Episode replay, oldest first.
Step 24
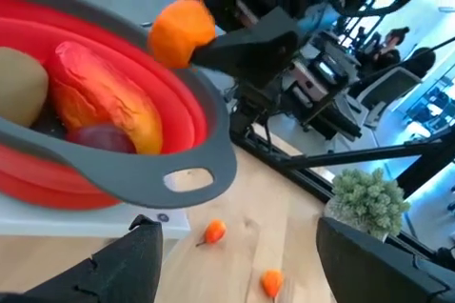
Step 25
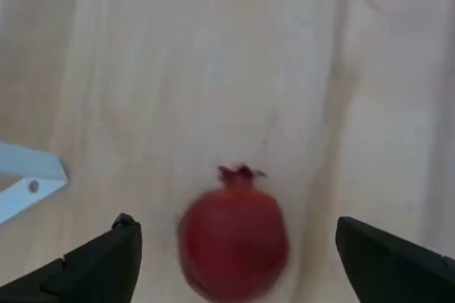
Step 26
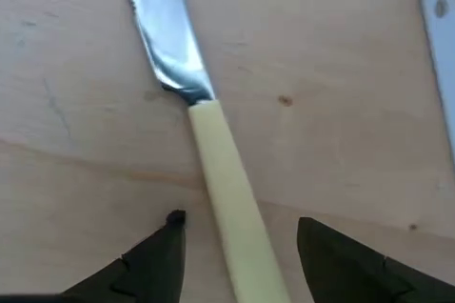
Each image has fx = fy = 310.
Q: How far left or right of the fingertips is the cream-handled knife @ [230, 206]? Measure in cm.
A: 0.3 left
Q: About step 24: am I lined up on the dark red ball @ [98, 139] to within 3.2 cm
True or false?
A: false
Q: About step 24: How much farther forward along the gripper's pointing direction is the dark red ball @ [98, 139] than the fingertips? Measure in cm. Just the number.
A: 8.3
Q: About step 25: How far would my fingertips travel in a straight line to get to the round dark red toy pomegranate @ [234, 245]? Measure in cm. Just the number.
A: 0.6
